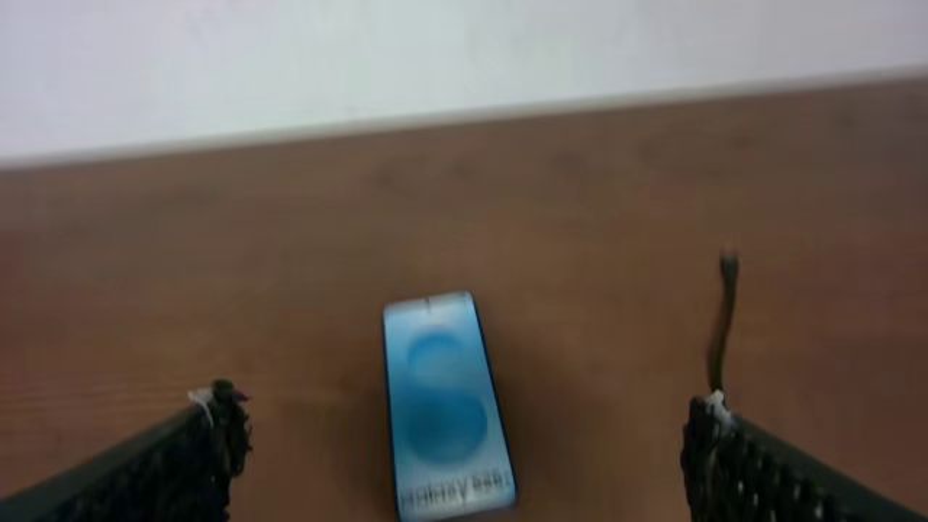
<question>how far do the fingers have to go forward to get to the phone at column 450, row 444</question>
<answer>About 14.7 cm.</answer>
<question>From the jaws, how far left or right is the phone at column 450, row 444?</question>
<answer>Left by 1.1 cm.</answer>
